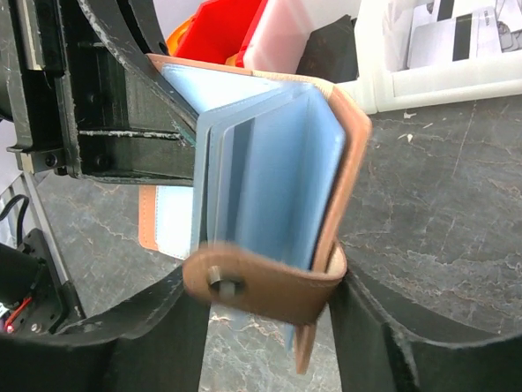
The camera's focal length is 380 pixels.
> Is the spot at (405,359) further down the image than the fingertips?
Yes.
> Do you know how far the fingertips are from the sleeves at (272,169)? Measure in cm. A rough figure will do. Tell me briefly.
4 cm.
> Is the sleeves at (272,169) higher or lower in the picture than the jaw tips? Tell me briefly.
The sleeves at (272,169) is higher in the picture.
